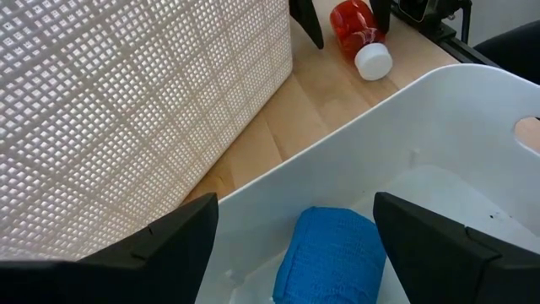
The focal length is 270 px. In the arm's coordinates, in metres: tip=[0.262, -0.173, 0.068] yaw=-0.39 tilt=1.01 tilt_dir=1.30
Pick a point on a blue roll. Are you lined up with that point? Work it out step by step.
Blue roll: at (328, 258)
Going straight down, the gripper lands at: (307, 238)
Error right in the picture: about 0.009 m
Error up in the picture: about -0.011 m
Picture right, in the arm's axes = (cos(yaw), sin(yaw)) = (cos(-0.39), sin(-0.39)) = (0.925, -0.380)
Picture up, in the arm's axes = (-sin(yaw), cos(yaw)) = (0.380, 0.925)
Move = error right * picture right + error up * picture up = 0.009 * (0.925, -0.380) + (-0.011) * (0.380, 0.925) = (0.004, -0.014) m
New position = tip + move = (0.262, -0.173) + (0.004, -0.014) = (0.266, -0.187) m
Distance to move = sqrt(0.004^2 + (-0.014)^2) = 0.015 m
Lined up (within 0.02 m)? 0.015 < 0.02, so yes
